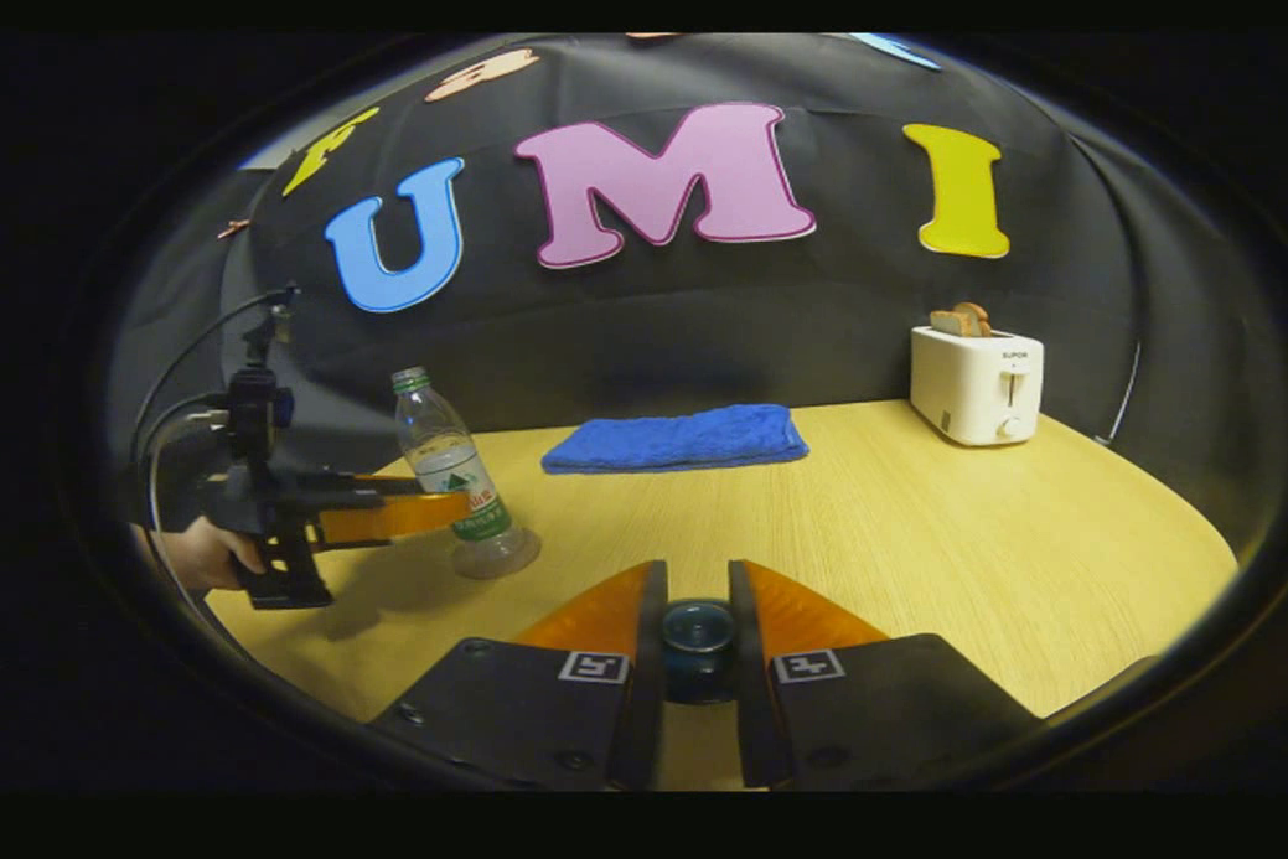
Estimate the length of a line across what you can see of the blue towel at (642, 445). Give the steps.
Actual size ≈ 33.9 cm
Endpoints: (546, 455), (795, 430)
Size in pixels = √((795 − 546)² + (455 − 430)²) = 250 px
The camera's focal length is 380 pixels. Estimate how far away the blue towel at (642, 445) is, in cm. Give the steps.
Distance = focal length × actual size / size in pixels = 380 × 33.9 / 250 = 51.5 cm
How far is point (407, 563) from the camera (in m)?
0.30
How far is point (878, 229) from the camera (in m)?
0.38
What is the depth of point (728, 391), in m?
0.56
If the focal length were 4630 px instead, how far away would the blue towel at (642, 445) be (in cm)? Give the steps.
Distance = focal length × actual size / size in pixels = 4630 × 33.9 / 250 = 627.8 cm
